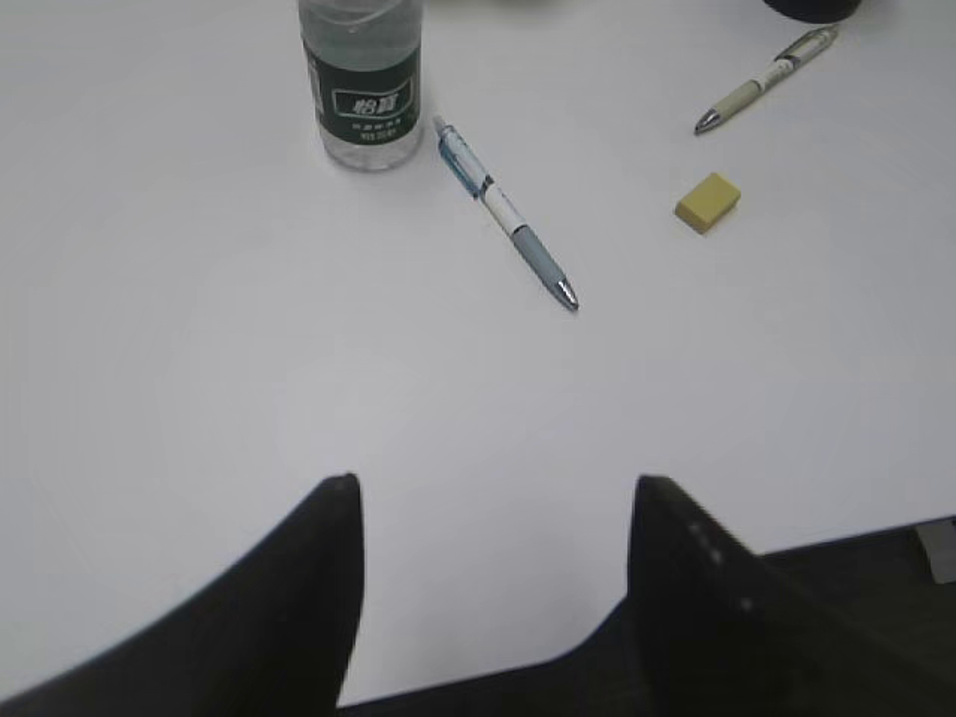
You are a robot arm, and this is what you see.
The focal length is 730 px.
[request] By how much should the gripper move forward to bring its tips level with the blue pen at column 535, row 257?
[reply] About 28.4 centimeters, forward only.
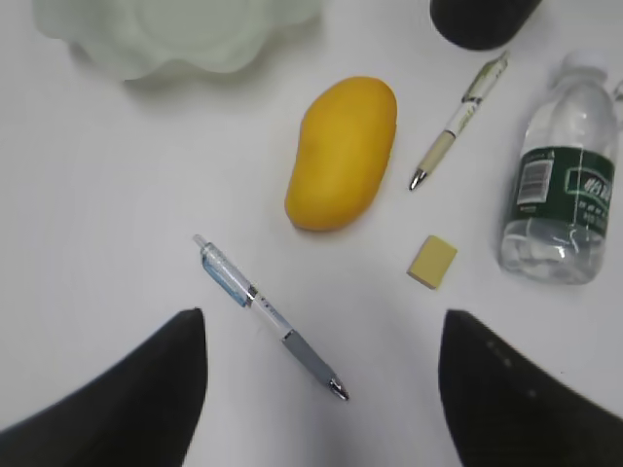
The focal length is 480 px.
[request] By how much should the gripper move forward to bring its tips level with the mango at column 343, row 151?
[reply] About 20.1 centimeters, forward only.
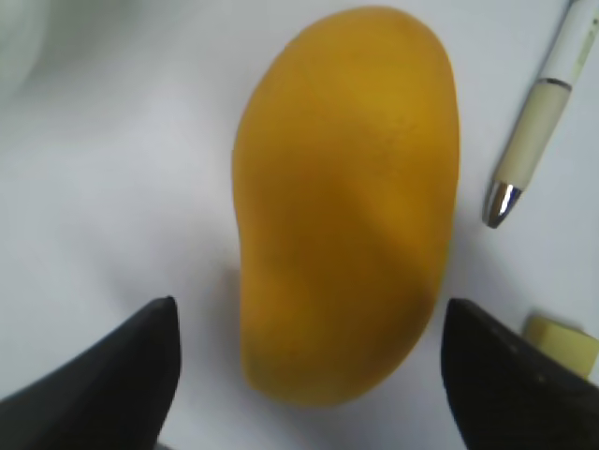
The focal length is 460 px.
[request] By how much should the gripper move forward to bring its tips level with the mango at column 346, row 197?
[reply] About 0.8 centimeters, forward only.
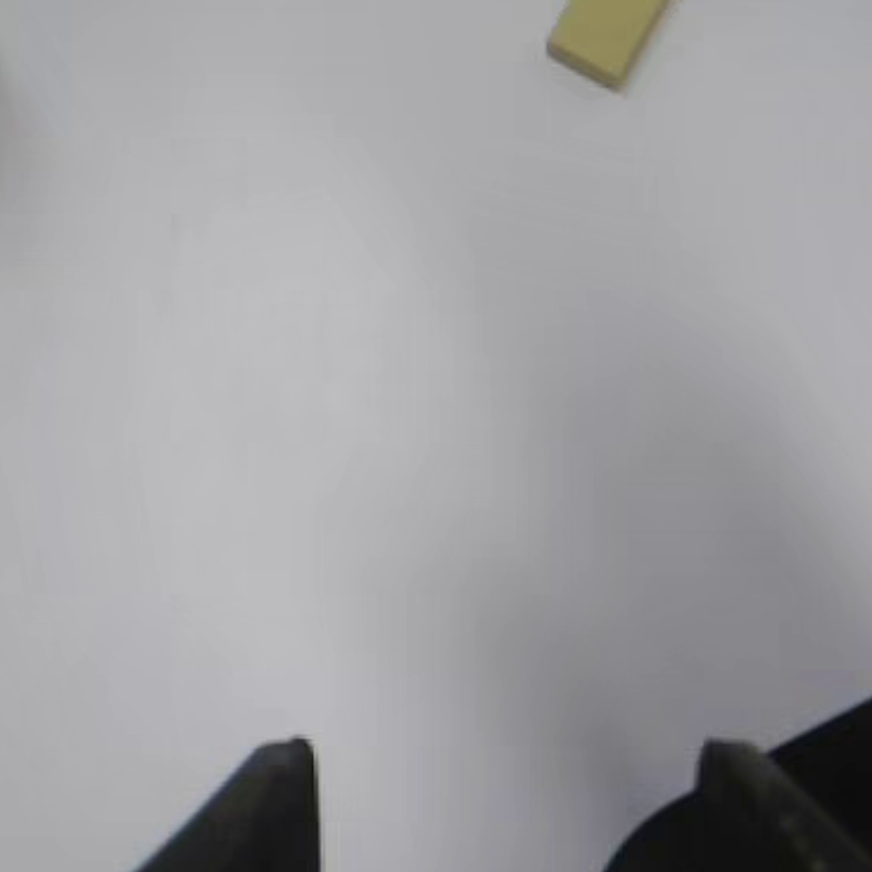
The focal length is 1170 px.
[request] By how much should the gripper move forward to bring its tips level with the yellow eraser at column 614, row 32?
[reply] About 21.9 centimeters, forward only.
